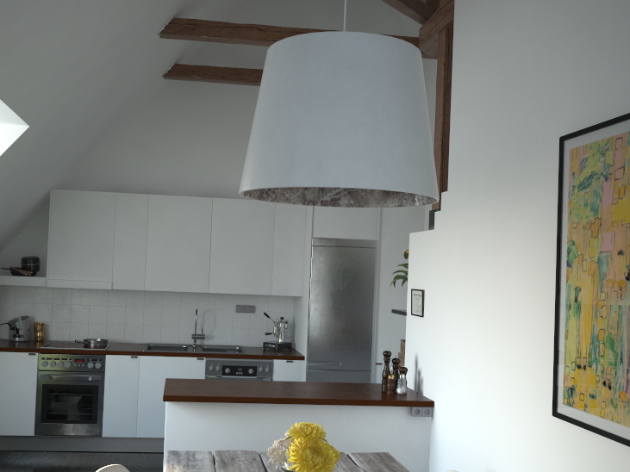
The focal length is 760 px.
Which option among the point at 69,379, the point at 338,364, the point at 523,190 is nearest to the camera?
the point at 523,190

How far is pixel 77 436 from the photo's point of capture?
21.8ft

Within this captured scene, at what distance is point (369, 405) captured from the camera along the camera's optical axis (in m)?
4.73

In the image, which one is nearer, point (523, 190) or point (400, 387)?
point (523, 190)

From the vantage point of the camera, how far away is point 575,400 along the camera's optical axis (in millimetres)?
3090

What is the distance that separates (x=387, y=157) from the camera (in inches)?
94.8

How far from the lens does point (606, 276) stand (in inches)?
115

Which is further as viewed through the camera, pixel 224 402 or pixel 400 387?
pixel 400 387

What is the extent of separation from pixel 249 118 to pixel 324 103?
5463 mm

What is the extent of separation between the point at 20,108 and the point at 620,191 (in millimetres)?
3449

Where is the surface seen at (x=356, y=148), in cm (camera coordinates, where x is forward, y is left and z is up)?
(238, -13, 27)

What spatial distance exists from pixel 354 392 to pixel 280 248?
255 centimetres

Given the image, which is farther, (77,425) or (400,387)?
(77,425)

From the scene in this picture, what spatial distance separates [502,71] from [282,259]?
3676 mm

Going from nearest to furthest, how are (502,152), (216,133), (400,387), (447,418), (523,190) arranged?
(523,190) < (502,152) < (447,418) < (400,387) < (216,133)

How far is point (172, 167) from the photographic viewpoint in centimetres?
762

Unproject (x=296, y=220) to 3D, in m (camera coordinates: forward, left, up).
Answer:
(7.35, 0.18, 0.14)

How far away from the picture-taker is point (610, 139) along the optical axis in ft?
9.63

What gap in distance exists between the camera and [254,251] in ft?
23.8

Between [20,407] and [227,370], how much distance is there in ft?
6.05

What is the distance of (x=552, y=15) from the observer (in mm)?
3519

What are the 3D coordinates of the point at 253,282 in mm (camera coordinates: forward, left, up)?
(7252, 584, -448)

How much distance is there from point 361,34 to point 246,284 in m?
4.97
